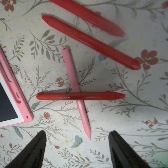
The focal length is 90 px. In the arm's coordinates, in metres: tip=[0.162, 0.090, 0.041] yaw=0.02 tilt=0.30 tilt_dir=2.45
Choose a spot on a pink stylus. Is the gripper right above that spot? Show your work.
Pink stylus: at (74, 81)
Going straight down, the gripper lands at: (85, 116)
Offset right in the picture ≈ -0.015 m
Offset up in the picture ≈ 0.043 m
Picture right, in the arm's axes = (cos(yaw), sin(yaw)) = (cos(0.02), sin(0.02)) = (1.000, 0.020)
Picture up, in the arm's axes = (-sin(yaw), cos(yaw)) = (-0.020, 1.000)
Move = offset right · picture right + offset up · picture up = -0.015 · (1.000, 0.020) + 0.043 · (-0.020, 1.000) = (-0.016, 0.043) m
Target = tip + move = (0.162, 0.090) + (-0.016, 0.043) = (0.146, 0.133) m
Distance to move = √((-0.016)² + 0.043²) = 0.046 m
Lined up (within 0.02 m)? 0.046 ≥ 0.02, so no
